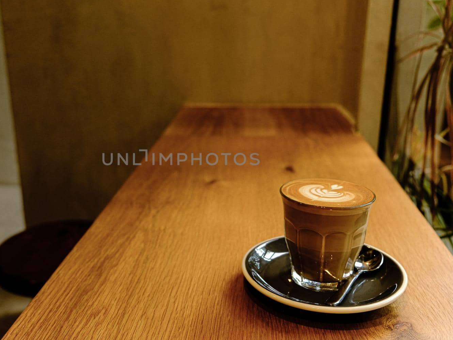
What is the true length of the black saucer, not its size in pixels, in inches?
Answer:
5.5
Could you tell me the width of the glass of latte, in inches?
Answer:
2.8
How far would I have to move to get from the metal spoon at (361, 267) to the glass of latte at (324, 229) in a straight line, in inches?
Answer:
2.7
